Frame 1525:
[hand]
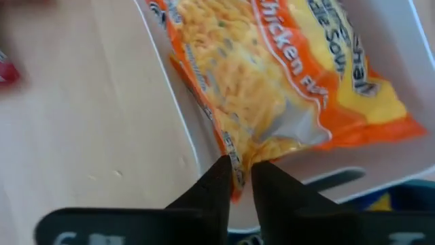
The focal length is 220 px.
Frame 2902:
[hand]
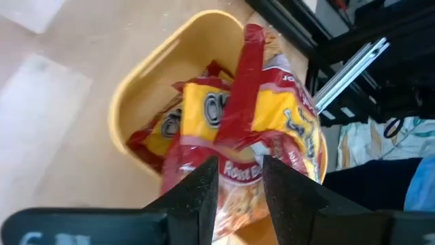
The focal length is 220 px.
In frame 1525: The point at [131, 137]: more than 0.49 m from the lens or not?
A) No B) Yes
A) No
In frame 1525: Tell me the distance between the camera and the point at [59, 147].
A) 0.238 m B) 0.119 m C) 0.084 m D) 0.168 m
A) 0.238 m
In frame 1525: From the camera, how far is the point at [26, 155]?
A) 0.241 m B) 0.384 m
A) 0.241 m
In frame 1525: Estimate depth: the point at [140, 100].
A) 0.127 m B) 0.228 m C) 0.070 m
B) 0.228 m
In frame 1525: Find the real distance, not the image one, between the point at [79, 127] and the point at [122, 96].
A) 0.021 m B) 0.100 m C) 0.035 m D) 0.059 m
D) 0.059 m
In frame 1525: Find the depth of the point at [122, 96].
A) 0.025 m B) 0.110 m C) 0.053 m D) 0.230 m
D) 0.230 m
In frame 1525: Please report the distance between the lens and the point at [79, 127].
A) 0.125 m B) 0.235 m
B) 0.235 m
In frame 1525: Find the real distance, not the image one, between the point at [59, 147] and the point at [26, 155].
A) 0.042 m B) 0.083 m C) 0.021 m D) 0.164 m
A) 0.042 m
